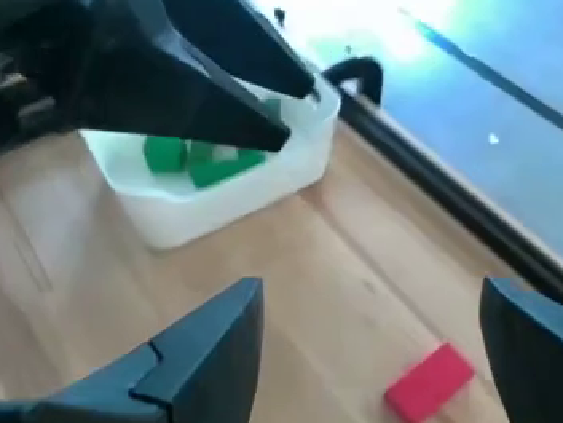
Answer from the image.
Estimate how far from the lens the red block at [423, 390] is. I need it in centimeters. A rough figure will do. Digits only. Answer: 35
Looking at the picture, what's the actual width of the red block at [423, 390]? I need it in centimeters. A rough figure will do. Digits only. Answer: 3
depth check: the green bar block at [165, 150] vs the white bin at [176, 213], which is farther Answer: green bar block
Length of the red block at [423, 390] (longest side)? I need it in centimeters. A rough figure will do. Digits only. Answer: 6
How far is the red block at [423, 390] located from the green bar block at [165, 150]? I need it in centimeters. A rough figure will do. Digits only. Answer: 30
